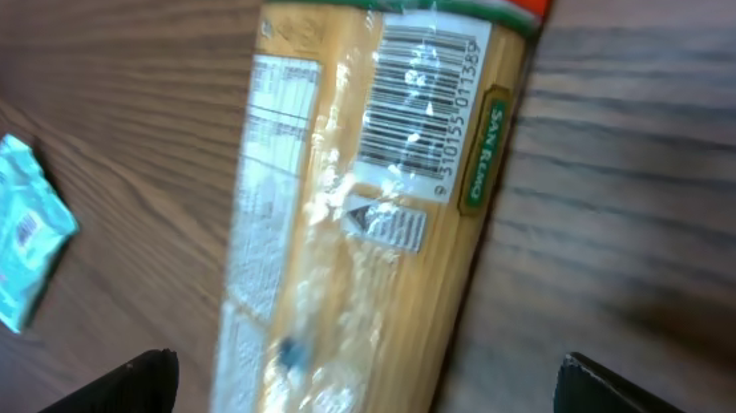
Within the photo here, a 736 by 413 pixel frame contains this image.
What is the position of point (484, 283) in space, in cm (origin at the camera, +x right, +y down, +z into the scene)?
(3.5, 2.3, 12.8)

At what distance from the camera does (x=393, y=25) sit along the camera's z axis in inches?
4.29

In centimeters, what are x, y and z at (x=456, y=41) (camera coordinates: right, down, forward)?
(2.1, -3.9, 10.4)

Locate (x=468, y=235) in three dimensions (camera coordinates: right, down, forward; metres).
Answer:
(0.027, 0.008, 0.117)

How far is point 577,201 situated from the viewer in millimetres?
114

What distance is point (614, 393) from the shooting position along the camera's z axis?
0.239ft

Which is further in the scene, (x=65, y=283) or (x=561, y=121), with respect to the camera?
(x=65, y=283)

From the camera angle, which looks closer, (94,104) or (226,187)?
(226,187)

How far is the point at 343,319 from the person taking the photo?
12.1 centimetres

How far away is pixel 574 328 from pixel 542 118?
5.7 cm

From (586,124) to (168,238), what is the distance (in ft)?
0.63

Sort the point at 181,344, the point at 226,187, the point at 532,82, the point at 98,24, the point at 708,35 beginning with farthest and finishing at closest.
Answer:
the point at 98,24 > the point at 181,344 > the point at 226,187 > the point at 532,82 > the point at 708,35

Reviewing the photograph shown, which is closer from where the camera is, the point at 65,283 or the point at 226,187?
the point at 226,187

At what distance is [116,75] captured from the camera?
23.6 cm

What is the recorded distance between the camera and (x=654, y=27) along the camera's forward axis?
103 mm

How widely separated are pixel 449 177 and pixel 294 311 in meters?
0.06

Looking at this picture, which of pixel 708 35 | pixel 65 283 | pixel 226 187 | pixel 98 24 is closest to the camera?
pixel 708 35

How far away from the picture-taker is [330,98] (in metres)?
0.12

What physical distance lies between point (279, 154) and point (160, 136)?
117mm

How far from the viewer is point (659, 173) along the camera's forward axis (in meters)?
0.10

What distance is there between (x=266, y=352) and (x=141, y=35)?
7.07 inches

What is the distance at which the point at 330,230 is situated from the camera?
0.12 m

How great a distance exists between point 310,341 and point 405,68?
8.1cm
